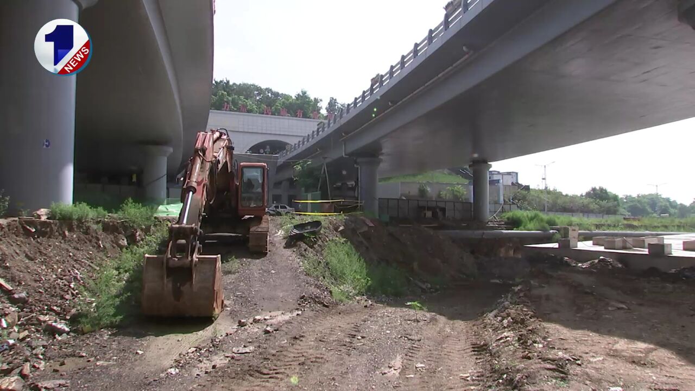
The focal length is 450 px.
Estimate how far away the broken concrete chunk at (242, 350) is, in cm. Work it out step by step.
Edge pixels: (232, 350), (253, 350)
Real span ~ 37.3 cm
Apparent span = 253 - 232 = 21 px
Distance = focal length * real span / apparent span = 450 * 37.3 / 21 = 799.3 cm
